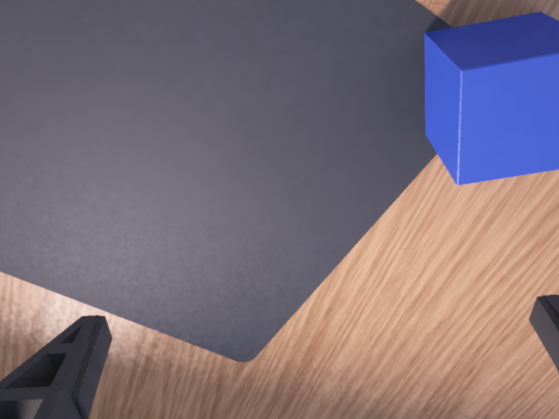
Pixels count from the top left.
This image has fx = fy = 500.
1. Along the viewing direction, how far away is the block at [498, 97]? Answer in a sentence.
From the lens, the block at [498, 97] is about 20.7 centimeters away.
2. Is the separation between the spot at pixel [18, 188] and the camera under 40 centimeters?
yes
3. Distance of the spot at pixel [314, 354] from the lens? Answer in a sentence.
The camera's distance to the spot at pixel [314, 354] comes out to 37.8 centimeters.
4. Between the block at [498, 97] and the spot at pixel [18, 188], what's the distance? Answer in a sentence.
Measured point to point, the block at [498, 97] and the spot at pixel [18, 188] are 25.6 centimeters apart.
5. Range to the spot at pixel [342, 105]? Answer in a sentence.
From the lens, the spot at pixel [342, 105] is about 26.6 centimeters away.
